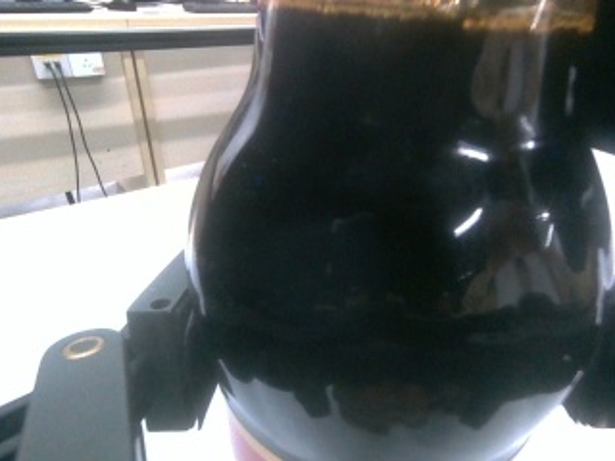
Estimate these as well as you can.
Give me the depth of the spot at (18,166). Give it in centimetres. Answer: 122.8
Give me the depth of the spot at (212,73). Give it in centimetres. Answer: 145.6
Give me the depth of the spot at (271,189). Give it in centimetres. Answer: 6.2
